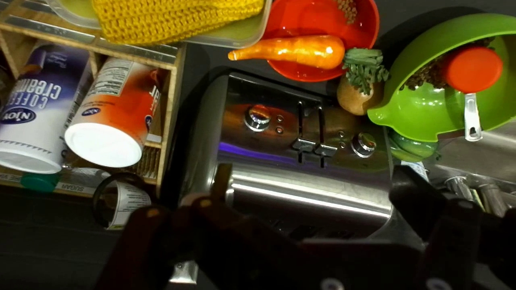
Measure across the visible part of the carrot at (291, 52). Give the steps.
Physical span: about 14.1 cm
Opposite edges: (229, 52), (344, 52)
Span in the image = 344 - 229 = 115 px
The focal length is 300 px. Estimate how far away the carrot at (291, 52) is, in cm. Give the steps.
Distance = focal length * physical span / span in the image = 300 * 14.1 / 115 = 36.8 cm
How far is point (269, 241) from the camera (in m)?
0.087
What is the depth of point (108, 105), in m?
0.319
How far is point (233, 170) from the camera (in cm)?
37.2
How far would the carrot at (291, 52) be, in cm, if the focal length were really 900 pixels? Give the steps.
Distance = focal length * physical span / span in the image = 900 * 14.1 / 115 = 110.3 cm
